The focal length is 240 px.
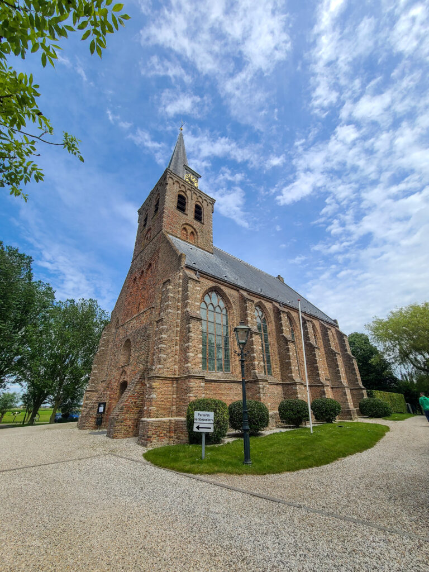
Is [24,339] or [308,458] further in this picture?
[24,339]

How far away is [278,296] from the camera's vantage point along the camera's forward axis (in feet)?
77.3

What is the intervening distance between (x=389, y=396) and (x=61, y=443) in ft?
97.3

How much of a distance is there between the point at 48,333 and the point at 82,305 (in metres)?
5.13

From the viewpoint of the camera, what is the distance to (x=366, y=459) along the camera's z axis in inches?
315

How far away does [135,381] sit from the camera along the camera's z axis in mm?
12688

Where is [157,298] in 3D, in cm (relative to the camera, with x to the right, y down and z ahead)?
(-361, 80, 1534)

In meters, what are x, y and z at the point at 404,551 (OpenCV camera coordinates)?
(2.47, 3.44, 3.13)

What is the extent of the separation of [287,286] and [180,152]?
68.2 ft

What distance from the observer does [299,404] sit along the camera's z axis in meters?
14.7

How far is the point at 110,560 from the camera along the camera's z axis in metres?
3.03

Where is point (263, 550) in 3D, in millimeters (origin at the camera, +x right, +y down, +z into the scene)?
(654, 3501, 3193)

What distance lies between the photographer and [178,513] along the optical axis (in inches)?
170

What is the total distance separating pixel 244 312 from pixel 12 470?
43.0ft

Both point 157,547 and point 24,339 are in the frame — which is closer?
point 157,547

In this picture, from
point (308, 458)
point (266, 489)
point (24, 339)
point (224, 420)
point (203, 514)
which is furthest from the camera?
point (24, 339)

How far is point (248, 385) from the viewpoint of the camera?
14.7 metres

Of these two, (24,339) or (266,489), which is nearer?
(266,489)

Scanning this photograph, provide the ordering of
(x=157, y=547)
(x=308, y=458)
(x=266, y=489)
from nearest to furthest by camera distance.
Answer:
1. (x=157, y=547)
2. (x=266, y=489)
3. (x=308, y=458)

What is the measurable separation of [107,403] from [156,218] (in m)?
14.3

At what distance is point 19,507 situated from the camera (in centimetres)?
457

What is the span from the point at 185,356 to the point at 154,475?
19.8 feet

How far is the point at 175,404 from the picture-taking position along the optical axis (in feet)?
38.8
